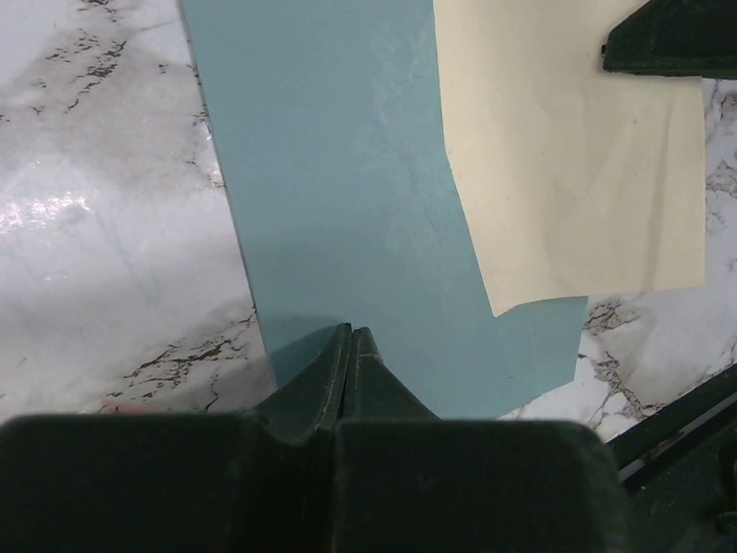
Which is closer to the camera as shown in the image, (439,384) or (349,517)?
(349,517)

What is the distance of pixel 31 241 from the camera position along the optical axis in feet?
0.372

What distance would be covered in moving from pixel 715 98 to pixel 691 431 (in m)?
0.193

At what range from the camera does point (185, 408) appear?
0.132 m

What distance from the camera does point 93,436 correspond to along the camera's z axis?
0.033 m

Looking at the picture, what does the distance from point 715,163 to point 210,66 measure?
0.278 m

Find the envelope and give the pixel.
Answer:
(576, 184)

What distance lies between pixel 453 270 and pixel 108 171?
0.388 feet

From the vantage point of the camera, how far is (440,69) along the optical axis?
0.167m

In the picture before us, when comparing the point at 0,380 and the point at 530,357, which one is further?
the point at 530,357

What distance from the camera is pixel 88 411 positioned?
121 mm

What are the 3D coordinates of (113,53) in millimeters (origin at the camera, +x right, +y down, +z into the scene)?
(-70, -61, 120)

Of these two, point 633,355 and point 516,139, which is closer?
point 516,139

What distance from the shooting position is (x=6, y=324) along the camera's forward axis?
11.2 centimetres

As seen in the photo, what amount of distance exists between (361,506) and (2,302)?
0.123 metres

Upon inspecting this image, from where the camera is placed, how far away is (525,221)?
0.187m

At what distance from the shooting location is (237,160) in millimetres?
136

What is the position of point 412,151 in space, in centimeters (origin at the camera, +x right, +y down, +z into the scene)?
(1.5, -4.7, 16.4)
